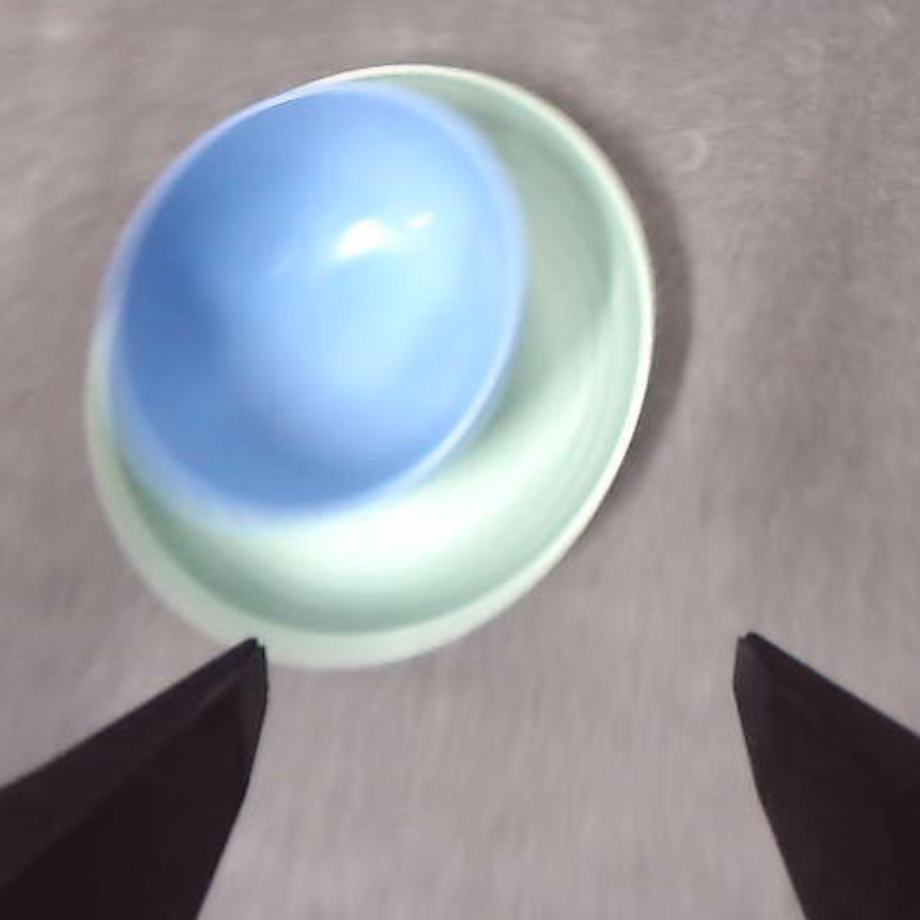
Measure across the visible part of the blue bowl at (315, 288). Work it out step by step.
Real size ~ 13.6 cm
Opposite edges: (299, 90), (331, 508)
Size in pixels = sqrt((331 - 299)**2 + (508 - 90)**2) = 419 px
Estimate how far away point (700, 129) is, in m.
0.30
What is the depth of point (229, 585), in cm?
29.8
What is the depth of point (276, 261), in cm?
32.6
